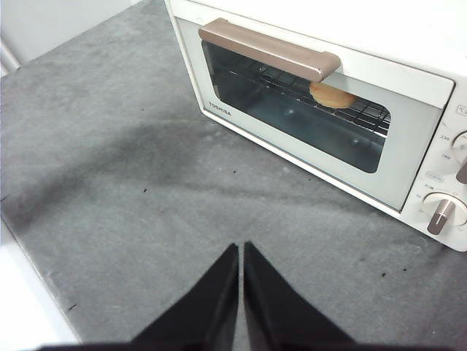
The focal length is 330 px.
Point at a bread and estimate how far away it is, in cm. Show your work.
Position in the image: (328, 95)
Endpoints: (309, 89), (351, 104)
Apparent span = √((351 - 309)² + (104 - 89)²) = 45 px
Actual span ≈ 4.7 cm
Depth = focal length · actual span / apparent span = 330 · 4.7 / 45 = 34.5 cm
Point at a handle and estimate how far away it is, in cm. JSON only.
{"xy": [311, 65], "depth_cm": 25.1}
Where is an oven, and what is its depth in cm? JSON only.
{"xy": [250, 85], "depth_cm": 49.3}
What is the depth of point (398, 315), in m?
0.310
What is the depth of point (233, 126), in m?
0.469
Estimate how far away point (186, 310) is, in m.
0.078
